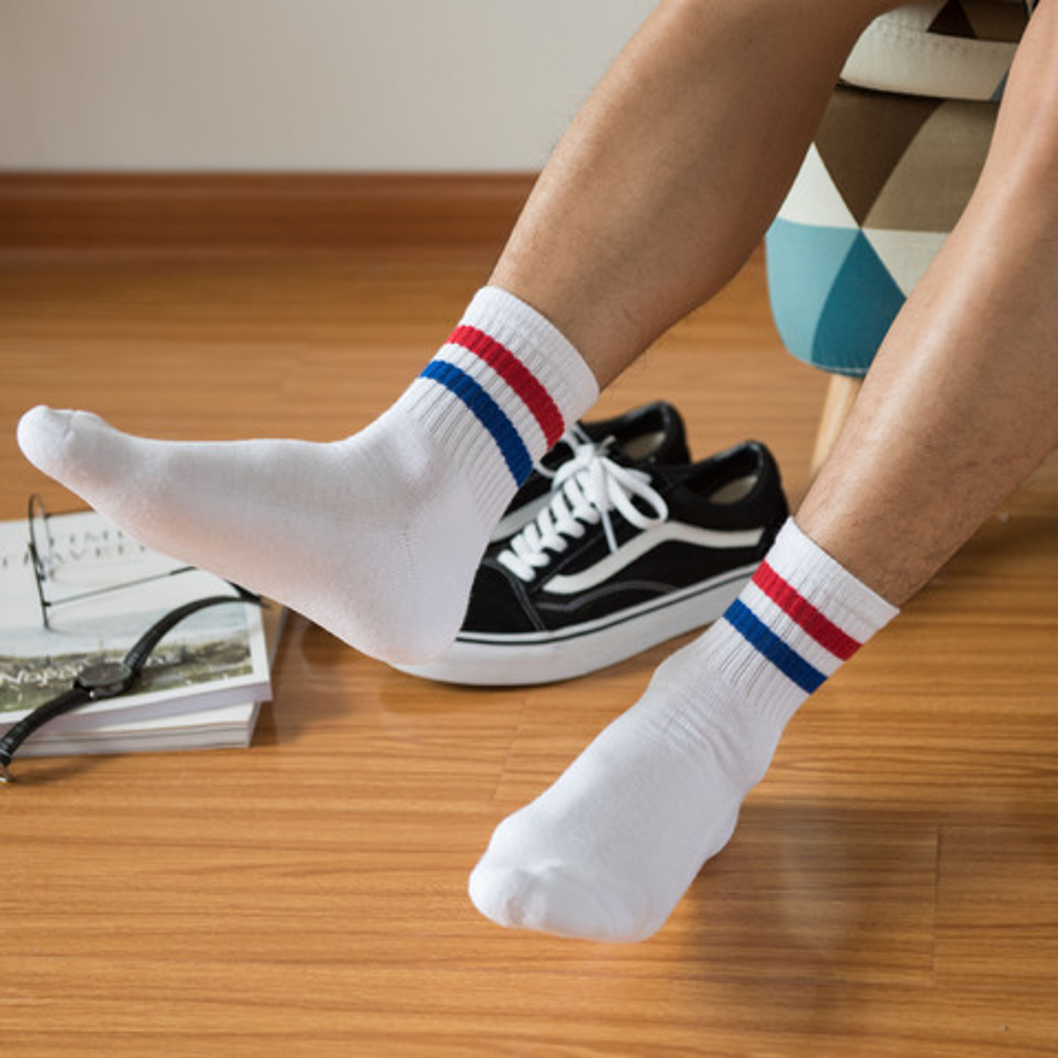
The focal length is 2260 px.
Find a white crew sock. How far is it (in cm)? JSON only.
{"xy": [349, 494], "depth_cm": 102.6}
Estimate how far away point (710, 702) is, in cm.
101.1
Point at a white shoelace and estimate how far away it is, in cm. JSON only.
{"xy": [583, 510], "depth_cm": 122.6}
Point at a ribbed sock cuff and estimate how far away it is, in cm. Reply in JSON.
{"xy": [501, 393], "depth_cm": 104.7}
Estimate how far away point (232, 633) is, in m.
1.212
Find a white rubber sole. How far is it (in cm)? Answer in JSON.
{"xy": [580, 640], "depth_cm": 120.7}
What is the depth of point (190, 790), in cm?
112.6
